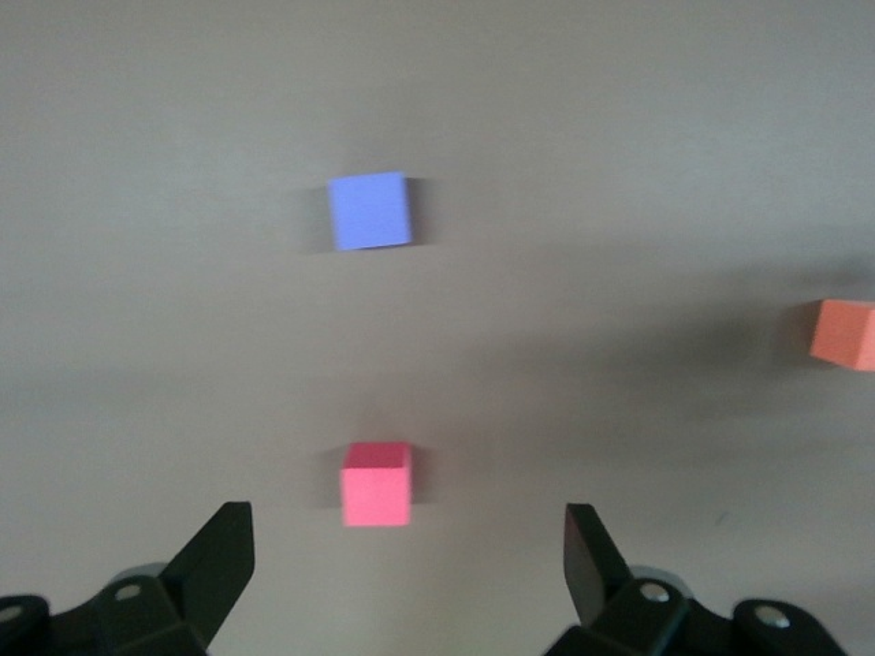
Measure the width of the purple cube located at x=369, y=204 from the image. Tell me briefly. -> roughly 6.4 centimeters
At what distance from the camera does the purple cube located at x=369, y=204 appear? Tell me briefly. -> Depth: 45.0 centimeters.
